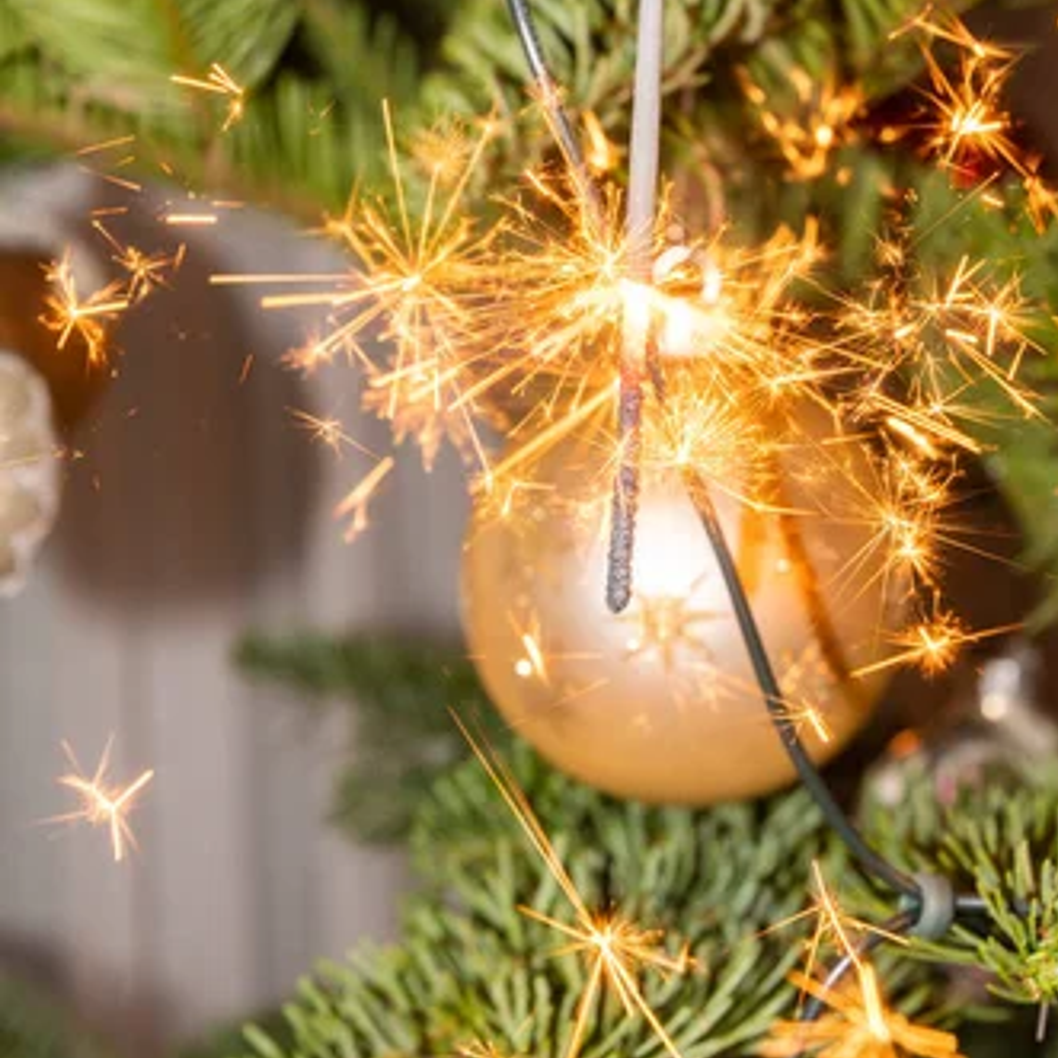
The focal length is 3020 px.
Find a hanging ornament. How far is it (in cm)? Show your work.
Pixel: (679, 621)
Endpoints: (468, 637), (893, 602)
Span in pixels = √((893 − 468)² + (637 − 602)²) = 426 px
True span ≈ 5.9 cm
Depth = focal length × true span / span in pixels = 3020 × 5.9 / 426 = 41.8 cm
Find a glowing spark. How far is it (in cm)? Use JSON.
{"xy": [592, 938], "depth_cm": 44.5}
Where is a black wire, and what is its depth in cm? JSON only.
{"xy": [596, 212], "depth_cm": 38.1}
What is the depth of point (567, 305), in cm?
41.3
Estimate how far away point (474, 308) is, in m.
0.430
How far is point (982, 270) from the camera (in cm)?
43.1
